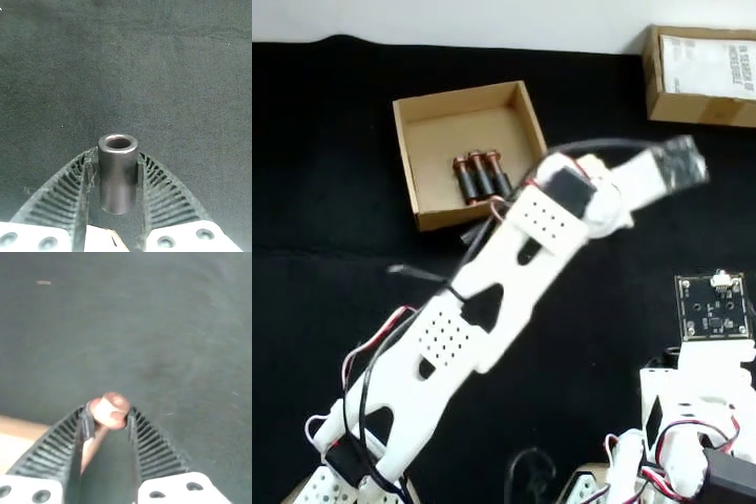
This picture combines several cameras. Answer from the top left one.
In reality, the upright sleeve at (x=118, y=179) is 2.0 centimeters wide.
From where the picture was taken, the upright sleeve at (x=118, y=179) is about 12.3 centimeters away.
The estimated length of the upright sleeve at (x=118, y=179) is 4.3 centimeters.
